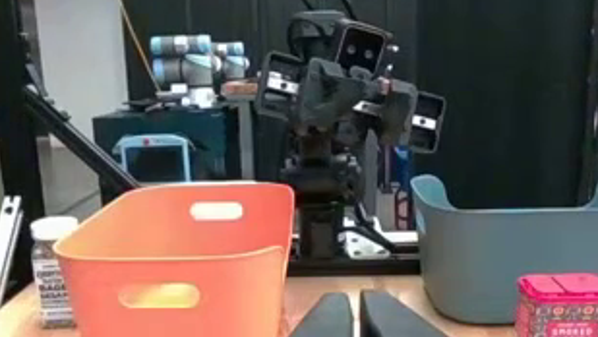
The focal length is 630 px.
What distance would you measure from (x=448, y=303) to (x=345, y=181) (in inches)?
7.75

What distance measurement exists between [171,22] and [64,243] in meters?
4.499

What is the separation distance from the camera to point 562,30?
1.450 metres

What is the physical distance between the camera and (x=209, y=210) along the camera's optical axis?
72.2cm

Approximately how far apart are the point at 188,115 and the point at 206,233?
2.240m

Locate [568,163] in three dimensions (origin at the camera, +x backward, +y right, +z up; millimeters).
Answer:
(-1457, 620, 9)

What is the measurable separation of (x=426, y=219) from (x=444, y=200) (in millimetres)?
143

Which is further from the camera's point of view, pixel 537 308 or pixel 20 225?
pixel 20 225

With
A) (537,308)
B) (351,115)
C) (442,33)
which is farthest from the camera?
(442,33)

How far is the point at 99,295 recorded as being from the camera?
1.527ft

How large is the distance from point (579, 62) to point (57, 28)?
4286mm

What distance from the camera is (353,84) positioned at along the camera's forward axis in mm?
538

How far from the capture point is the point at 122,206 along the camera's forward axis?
65.4cm

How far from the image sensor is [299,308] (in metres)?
0.652

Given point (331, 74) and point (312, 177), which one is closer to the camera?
point (331, 74)

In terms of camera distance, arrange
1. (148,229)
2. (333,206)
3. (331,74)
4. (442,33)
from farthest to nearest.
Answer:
(442,33) > (333,206) > (148,229) > (331,74)

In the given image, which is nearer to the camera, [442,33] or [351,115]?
[351,115]

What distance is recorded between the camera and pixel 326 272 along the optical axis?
757 mm

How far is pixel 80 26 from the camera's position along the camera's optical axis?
4.865 metres

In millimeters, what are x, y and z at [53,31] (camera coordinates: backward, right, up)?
(-4825, -1876, 1034)

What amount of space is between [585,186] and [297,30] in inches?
39.52

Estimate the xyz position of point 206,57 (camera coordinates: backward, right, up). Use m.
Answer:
(-3.011, -0.441, 0.522)

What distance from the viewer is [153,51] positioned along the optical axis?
3.045 m
